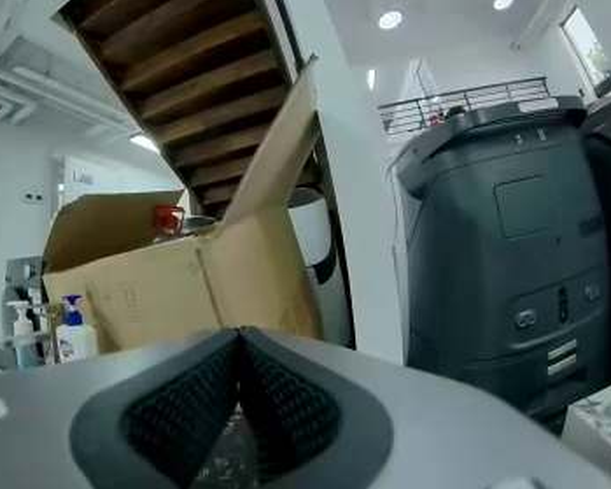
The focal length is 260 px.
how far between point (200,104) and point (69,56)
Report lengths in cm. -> 109.5 centimeters
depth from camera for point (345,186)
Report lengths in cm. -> 55.2 centimeters
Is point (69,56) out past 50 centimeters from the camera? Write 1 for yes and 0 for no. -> 1
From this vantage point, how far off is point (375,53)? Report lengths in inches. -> 190.3 inches
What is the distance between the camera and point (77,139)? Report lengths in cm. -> 209.8 centimeters
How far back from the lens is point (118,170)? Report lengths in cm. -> 270.3 centimeters
